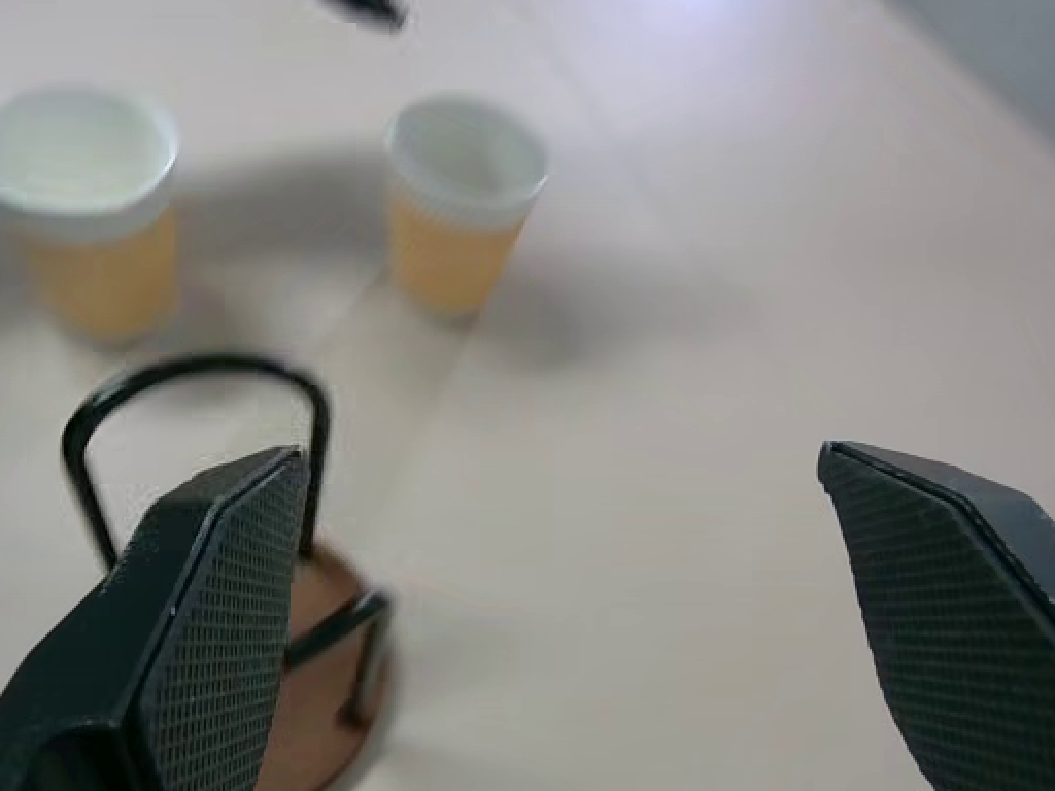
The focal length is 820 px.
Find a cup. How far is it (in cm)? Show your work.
Location: (468, 167)
Opposite edges: (403, 288), (490, 106)
Size in pixels = √((490 - 403)² + (288 - 106)²) = 202 px
Real size ≈ 9.5 cm
Distance = focal length · real size / size in pixels = 820 · 9.5 / 202 = 38.6 cm
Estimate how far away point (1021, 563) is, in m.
0.068
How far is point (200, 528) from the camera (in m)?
0.074
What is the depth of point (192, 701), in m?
0.067
